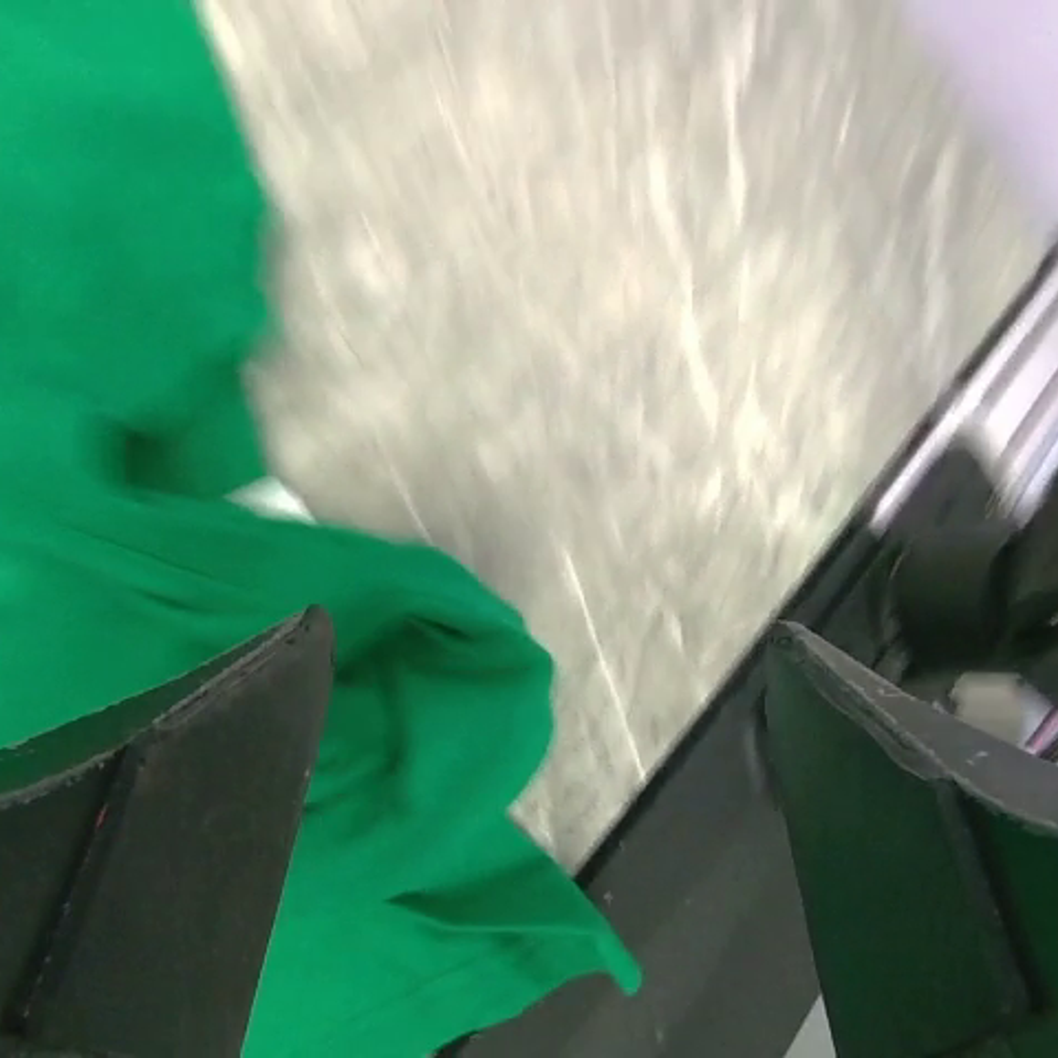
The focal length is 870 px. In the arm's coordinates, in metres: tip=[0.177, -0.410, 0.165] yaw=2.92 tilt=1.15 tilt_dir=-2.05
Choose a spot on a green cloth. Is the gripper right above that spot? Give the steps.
Green cloth: pixel (80, 488)
Going straight down, the gripper lands at: (331, 668)
Offset right in the picture ≈ -0.075 m
Offset up in the picture ≈ 0.048 m
Picture right, in the arm's axes = (cos(yaw), sin(yaw)) = (cos(2.92), sin(2.92)) = (-0.976, 0.220)
Picture up, in the arm's axes = (-sin(yaw), cos(yaw)) = (-0.220, -0.976)
Move = offset right × picture right + offset up × picture up = -0.075 × (-0.976, 0.220) + 0.048 × (-0.220, -0.976) = (0.063, -0.063) m
New position = tip + move = (0.177, -0.410) + (0.063, -0.063) = (0.240, -0.473) m
Distance to move = √(0.063² + (-0.063)²) = 0.089 m
Lined up (within 0.02 m)? 0.089 ≥ 0.02, so no
